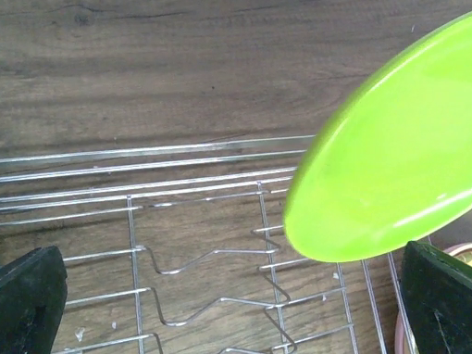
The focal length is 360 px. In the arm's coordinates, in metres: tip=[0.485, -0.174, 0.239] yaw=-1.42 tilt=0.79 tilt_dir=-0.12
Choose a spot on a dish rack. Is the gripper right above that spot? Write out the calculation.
Dish rack: pixel (167, 235)
Spot straight below the gripper: (161, 258)
Error right in the picture ≈ 0.004 m
Error up in the picture ≈ 0.019 m
Picture right, in the arm's axes = (cos(yaw), sin(yaw)) = (cos(-1.42), sin(-1.42)) = (0.150, -0.989)
Picture up, in the arm's axes = (-sin(yaw), cos(yaw)) = (0.989, 0.150)
Move = error right × picture right + error up × picture up = 0.004 × (0.150, -0.989) + 0.019 × (0.989, 0.150) = (0.019, -0.001) m
Goal = tip + move = (0.485, -0.174) + (0.019, -0.001) = (0.504, -0.175) m
Length of the move = √(0.019² + (-0.001)²) = 0.019 m
Lined up (within 0.02 m)? 0.019 < 0.02, so yes
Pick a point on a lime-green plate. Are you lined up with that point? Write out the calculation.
Lime-green plate: pixel (425, 141)
Spot straight below the gripper: (161, 258)
Error right in the picture ≈ 0.099 m
Error up in the picture ≈ 0.052 m
Picture right, in the arm's axes = (cos(yaw), sin(yaw)) = (cos(-1.42), sin(-1.42)) = (0.150, -0.989)
Picture up, in the arm's axes = (-sin(yaw), cos(yaw)) = (0.989, 0.150)
Move = error right × picture right + error up × picture up = 0.099 × (0.150, -0.989) + 0.052 × (0.989, 0.150) = (0.066, -0.090) m
Goal = tip + move = (0.485, -0.174) + (0.066, -0.090) = (0.551, -0.264) m
Length of the move = √(0.066² + (-0.090)²) = 0.112 m
Lined up (within 0.02 m)? 0.112 ≥ 0.02, so no
